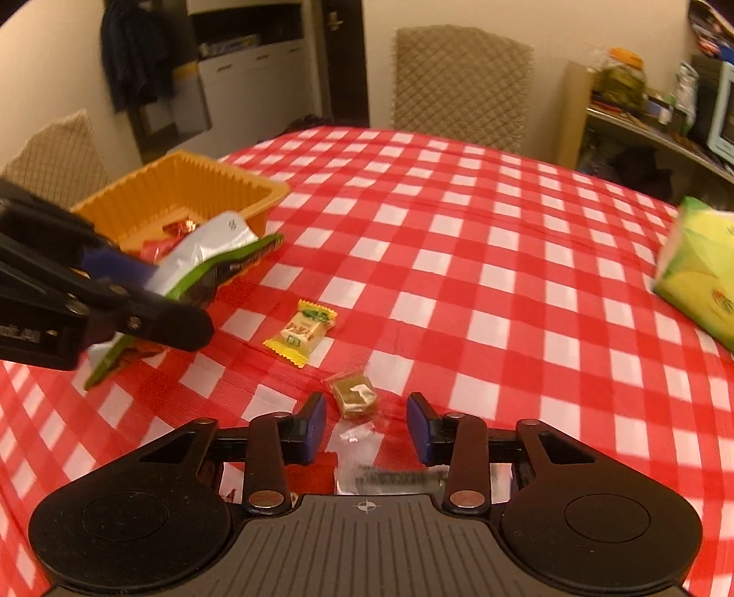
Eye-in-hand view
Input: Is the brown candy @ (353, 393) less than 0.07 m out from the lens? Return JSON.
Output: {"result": false}
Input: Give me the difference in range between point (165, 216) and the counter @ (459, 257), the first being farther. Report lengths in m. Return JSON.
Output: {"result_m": 0.088}
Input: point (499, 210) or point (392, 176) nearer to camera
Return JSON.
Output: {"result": "point (499, 210)"}
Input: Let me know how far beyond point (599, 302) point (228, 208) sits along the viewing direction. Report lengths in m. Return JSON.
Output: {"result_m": 0.064}
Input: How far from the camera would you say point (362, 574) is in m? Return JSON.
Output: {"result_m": 0.040}
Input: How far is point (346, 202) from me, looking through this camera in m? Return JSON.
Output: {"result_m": 0.339}
